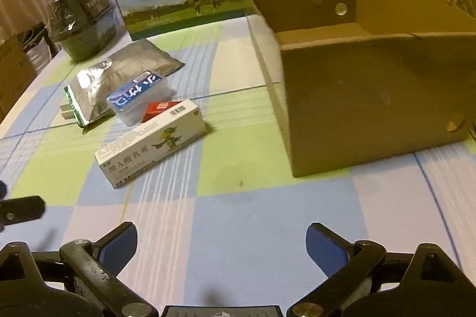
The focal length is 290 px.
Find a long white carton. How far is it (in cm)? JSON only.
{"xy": [151, 142], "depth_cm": 30.5}
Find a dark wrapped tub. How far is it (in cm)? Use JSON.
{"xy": [82, 22], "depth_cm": 55.3}
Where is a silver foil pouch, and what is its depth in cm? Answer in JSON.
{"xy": [117, 76], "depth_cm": 41.7}
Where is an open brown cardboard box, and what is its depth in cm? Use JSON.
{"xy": [371, 74], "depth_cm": 18.8}
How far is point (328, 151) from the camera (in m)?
0.243
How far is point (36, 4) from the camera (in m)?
1.311
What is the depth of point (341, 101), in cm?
20.6
